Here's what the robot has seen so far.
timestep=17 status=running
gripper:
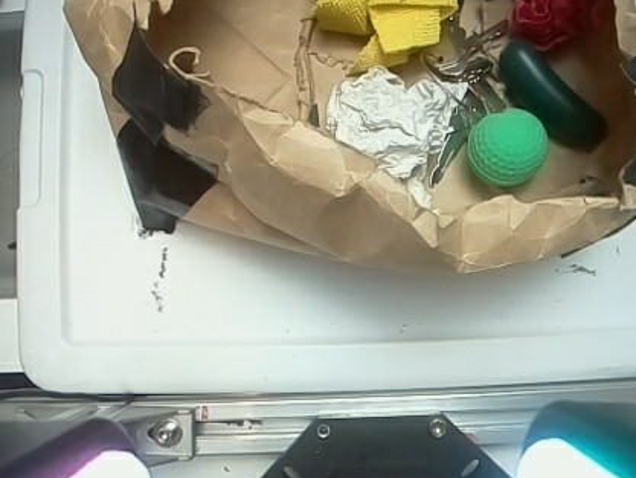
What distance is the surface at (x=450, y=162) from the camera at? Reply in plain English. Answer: Its depth is about 28.1 centimetres.
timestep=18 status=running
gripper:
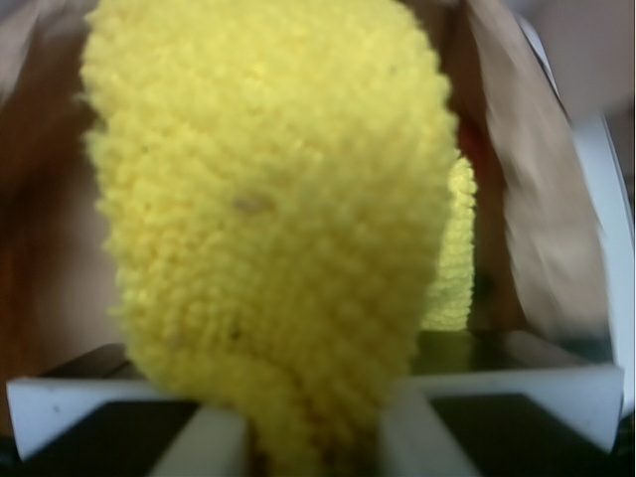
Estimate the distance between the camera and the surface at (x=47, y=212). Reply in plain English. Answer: About 17.4 centimetres.
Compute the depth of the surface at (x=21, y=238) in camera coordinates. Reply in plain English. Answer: It's roughly 16.9 centimetres from the lens.
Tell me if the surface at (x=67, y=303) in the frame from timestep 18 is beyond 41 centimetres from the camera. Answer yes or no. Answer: no
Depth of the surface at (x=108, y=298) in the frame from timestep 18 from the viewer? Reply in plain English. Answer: 17.7 centimetres, roughly.
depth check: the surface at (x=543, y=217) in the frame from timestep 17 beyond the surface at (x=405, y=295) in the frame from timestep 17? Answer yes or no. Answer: no
